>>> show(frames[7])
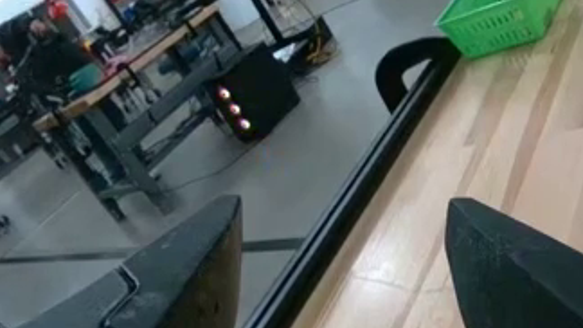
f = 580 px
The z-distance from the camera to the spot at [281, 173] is 2.9 m.
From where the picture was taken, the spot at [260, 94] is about 3.4 m away.
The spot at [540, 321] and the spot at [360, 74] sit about 3.4 m from each other.
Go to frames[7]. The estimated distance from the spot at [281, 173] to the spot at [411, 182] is 2.4 m.
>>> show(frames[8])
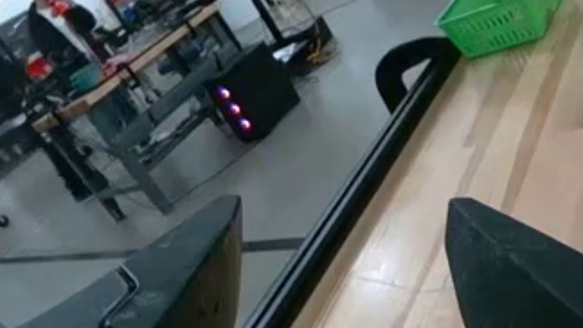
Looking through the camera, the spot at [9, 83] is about 3.6 m away.
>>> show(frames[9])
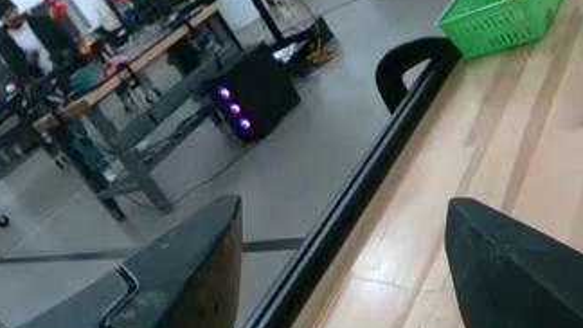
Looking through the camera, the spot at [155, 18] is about 3.5 m away.
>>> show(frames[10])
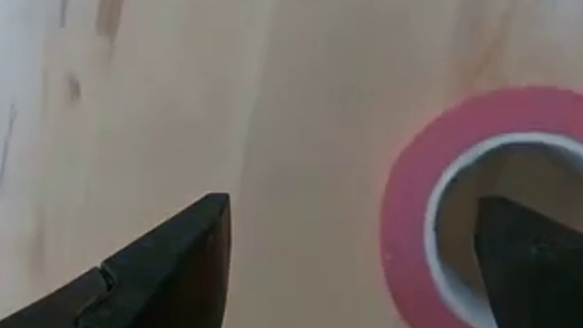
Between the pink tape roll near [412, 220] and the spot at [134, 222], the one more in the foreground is the pink tape roll near [412, 220].
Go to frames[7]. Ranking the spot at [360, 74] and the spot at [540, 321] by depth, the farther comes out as the spot at [360, 74].
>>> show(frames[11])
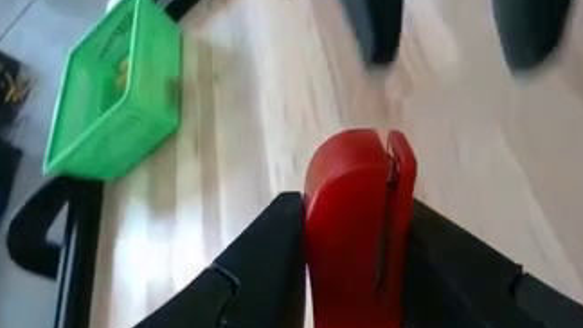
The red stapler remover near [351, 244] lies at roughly 0.1 m from the camera.
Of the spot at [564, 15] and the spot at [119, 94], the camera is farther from the spot at [119, 94].
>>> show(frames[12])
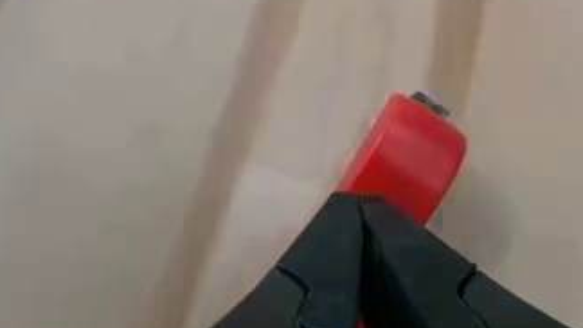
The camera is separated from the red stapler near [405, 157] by 0.1 m.
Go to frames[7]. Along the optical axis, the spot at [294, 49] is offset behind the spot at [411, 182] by 3.2 m.
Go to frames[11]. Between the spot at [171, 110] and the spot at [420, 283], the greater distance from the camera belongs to the spot at [171, 110].
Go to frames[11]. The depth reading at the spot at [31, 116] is 3.1 m.
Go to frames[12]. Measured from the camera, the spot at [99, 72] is 0.1 m away.
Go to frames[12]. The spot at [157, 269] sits 0.1 m from the camera.
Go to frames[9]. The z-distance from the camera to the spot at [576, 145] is 0.4 m.
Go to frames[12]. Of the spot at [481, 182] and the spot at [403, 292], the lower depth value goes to the spot at [403, 292].
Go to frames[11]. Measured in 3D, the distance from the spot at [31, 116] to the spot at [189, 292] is 3.4 m.
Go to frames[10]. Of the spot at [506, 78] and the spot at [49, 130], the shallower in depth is the spot at [506, 78].
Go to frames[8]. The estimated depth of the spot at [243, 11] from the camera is 3.9 m.
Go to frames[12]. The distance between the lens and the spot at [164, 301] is 0.1 m.
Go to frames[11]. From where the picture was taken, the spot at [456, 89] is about 0.3 m away.
